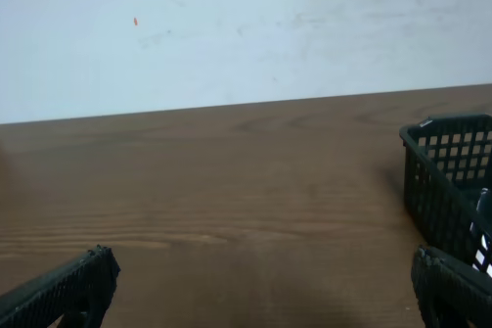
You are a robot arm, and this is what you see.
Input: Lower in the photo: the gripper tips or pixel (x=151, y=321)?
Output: In the photo, pixel (x=151, y=321) appears lower than the gripper tips.
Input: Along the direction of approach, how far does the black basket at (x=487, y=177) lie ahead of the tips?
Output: 22.4 cm more.
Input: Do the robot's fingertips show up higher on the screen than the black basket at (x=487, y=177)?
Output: No.
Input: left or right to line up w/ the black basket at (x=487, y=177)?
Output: I'm going with right.
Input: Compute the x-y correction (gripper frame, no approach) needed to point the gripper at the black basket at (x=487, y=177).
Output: Move 24.5 cm to the right and 10.2 cm down.
